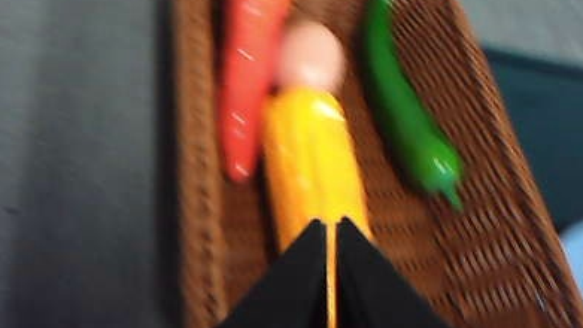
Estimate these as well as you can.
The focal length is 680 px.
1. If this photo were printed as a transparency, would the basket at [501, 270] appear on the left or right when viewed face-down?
left
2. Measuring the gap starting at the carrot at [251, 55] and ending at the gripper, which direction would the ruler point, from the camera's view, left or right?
right
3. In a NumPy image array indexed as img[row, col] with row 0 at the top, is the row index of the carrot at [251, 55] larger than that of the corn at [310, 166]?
no
